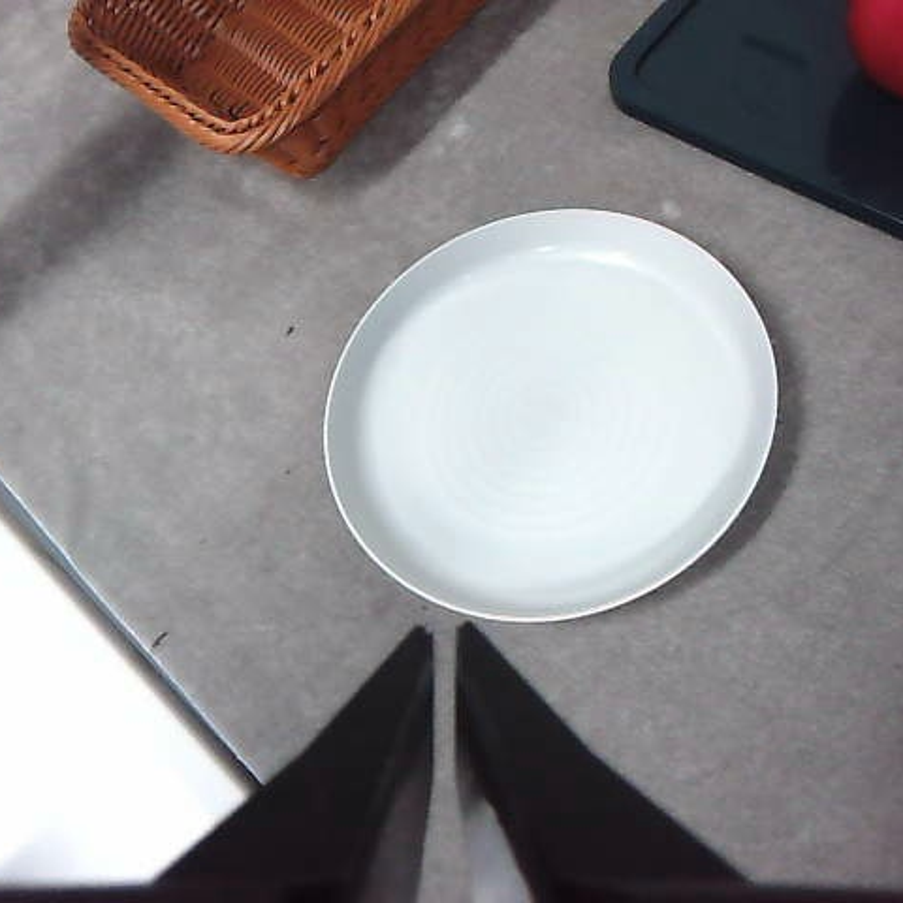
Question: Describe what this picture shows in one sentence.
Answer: A black gripper points toward an empty white plate on a grey surface, with part of a brown wicker basket, a dark board and a red object near the top edge.

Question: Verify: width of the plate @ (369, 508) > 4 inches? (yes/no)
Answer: Yes.

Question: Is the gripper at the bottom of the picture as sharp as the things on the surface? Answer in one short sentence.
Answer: No, the gripper looks blurrier than the things on the surface.

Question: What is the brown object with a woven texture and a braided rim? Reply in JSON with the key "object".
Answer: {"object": "wicker basket"}

